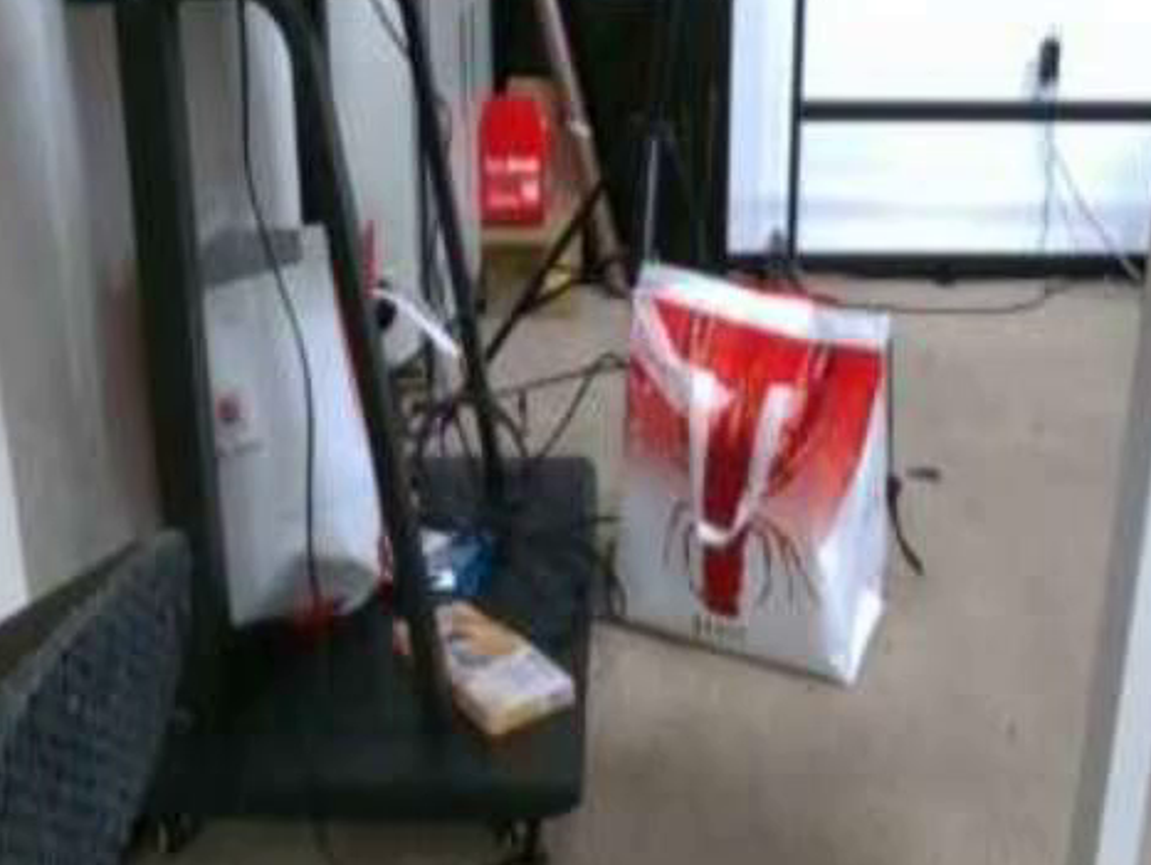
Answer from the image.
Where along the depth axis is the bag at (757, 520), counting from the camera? 1.31 m
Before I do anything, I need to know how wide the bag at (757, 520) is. 0.29 m
